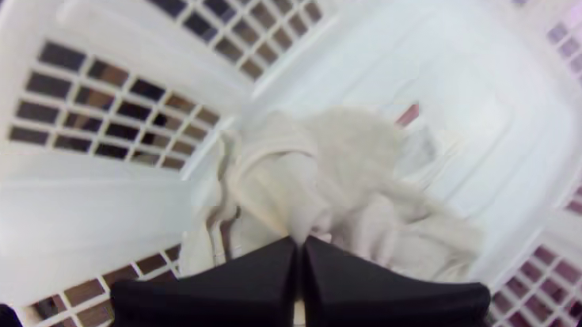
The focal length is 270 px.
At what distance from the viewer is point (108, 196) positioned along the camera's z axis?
20.8 cm

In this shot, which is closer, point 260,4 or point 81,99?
point 81,99

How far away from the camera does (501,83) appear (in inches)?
8.48

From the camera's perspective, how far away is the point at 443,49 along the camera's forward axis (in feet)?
0.771

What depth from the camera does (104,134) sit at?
178mm

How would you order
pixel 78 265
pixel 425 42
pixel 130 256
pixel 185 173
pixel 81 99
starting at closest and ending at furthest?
1. pixel 81 99
2. pixel 78 265
3. pixel 130 256
4. pixel 425 42
5. pixel 185 173

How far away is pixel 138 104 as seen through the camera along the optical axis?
0.617ft

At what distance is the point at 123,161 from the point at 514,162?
37.6 cm

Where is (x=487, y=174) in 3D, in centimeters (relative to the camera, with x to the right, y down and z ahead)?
(19.4, 1.0, 21.9)

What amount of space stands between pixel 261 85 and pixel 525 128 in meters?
0.284

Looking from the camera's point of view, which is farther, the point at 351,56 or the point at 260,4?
the point at 351,56

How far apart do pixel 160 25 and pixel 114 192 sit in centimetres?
15.4

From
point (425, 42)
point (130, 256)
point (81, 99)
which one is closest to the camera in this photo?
point (81, 99)

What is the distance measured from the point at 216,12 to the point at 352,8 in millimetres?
152

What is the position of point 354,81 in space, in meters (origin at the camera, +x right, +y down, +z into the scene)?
(0.064, -0.083, 0.264)

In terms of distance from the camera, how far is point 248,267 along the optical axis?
2.76 inches

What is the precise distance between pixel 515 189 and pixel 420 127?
12.3cm

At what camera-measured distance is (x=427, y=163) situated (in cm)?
24.0

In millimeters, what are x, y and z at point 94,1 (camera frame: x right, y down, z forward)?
(-109, -91, 102)

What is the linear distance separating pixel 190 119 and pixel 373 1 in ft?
0.745

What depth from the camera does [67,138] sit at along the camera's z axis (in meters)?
0.150

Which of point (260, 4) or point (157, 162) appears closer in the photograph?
point (260, 4)

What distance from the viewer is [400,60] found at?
0.250 m
